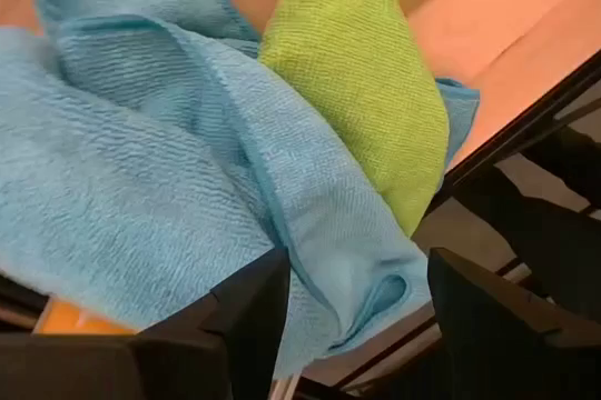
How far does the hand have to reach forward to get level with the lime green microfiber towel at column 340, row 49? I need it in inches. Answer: 2.6 in.
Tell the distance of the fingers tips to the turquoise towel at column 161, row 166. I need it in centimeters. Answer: 7.2 cm.
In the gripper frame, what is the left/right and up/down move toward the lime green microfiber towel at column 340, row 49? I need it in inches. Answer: Left 0.3 in / up 2.5 in.
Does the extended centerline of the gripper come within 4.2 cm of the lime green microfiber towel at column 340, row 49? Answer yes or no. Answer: No.
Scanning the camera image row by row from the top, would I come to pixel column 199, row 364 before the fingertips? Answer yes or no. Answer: No.
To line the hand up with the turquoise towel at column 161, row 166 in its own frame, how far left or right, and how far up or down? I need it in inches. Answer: Left 2.5 in / up 1.1 in.
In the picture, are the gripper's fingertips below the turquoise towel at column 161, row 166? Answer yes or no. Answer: Yes.
